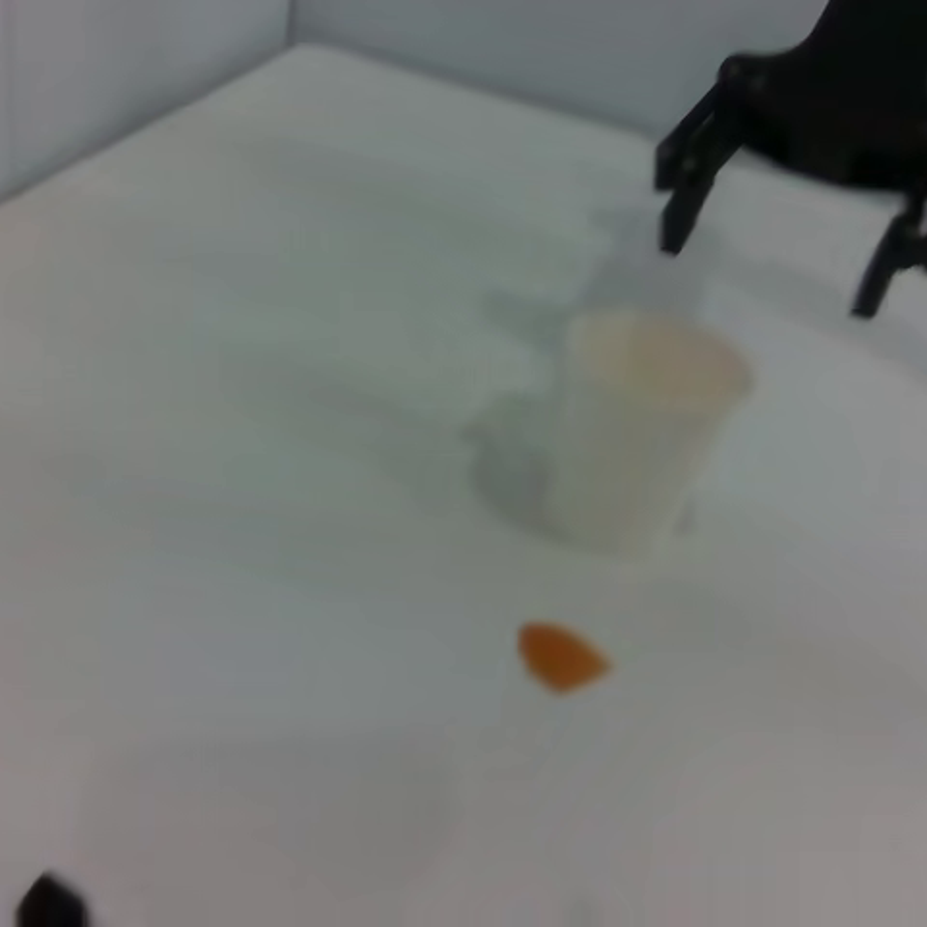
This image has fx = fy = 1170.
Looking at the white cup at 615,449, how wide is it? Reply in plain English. The white cup at 615,449 is approximately 5.6 cm in width.
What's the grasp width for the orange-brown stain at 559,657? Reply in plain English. The physical width of the orange-brown stain at 559,657 comes out to 3.0 cm.
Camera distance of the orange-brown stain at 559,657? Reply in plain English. The photo places the orange-brown stain at 559,657 at a depth of 41.2 cm.
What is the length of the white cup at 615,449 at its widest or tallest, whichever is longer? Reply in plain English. Taking its longest dimension, the white cup at 615,449 measures about 9.5 cm.
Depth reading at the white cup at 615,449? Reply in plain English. In this image, the depth of the white cup at 615,449 is roughly 42.9 cm.
